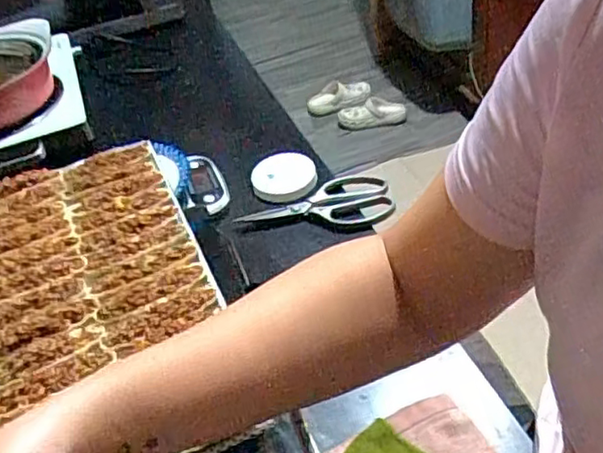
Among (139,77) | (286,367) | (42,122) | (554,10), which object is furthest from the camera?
(139,77)

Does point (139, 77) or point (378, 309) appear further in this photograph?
point (139, 77)

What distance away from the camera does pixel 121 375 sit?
0.325 meters

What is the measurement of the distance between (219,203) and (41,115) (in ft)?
1.284

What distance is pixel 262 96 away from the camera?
1.560 m

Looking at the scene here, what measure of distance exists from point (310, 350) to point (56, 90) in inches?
36.20

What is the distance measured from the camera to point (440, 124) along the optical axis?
94.35 inches

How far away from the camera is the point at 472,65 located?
88.20 inches

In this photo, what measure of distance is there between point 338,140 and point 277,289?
2077mm

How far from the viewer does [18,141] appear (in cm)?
102.1

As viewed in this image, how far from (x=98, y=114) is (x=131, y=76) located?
0.109m

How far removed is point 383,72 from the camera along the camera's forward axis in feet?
8.713

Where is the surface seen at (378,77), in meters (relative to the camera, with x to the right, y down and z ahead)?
(0.322, -0.626, 2.644)

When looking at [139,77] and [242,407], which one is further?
[139,77]

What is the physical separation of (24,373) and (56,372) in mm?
29

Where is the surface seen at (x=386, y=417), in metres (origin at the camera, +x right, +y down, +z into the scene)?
(0.081, 0.183, 0.614)

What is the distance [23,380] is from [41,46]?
0.790m

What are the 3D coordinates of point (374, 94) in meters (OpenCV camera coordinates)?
(0.292, -0.528, 2.535)

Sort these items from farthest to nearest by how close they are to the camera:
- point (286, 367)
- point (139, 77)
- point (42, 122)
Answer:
1. point (139, 77)
2. point (42, 122)
3. point (286, 367)

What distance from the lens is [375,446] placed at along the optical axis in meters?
0.570

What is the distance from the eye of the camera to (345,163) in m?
2.264

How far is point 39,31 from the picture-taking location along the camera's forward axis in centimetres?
113.4

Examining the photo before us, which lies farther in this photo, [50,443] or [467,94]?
[467,94]
